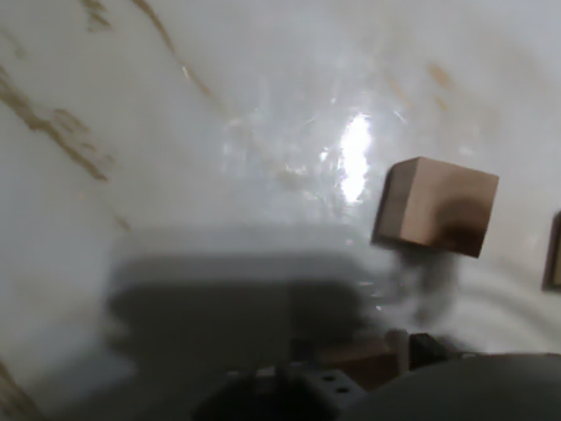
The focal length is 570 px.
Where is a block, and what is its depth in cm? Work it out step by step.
Pixel: (439, 194)
Opposite edges: (384, 196), (489, 219)
Size in pixels = sqrt((489 - 384)^2 + (219 - 196)^2) = 107 px
Physical size ≈ 4.0 cm
Depth = focal length * physical size / size in pixels = 570 * 4.0 / 107 = 21.3 cm
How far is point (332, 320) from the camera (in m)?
0.230
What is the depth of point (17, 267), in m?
0.227
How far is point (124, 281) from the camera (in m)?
0.228
